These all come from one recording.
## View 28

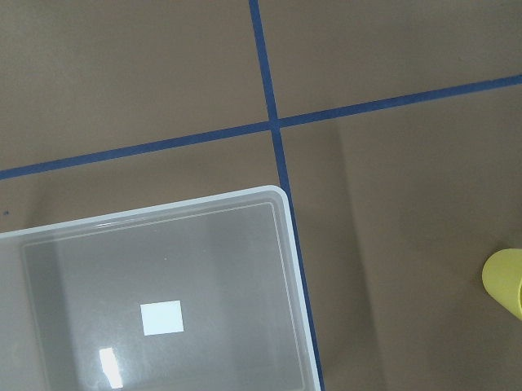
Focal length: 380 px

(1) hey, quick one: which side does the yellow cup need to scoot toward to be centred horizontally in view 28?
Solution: Left.
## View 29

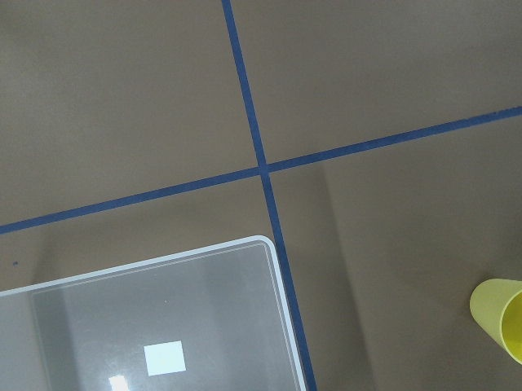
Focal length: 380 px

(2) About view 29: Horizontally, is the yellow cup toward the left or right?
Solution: Right.
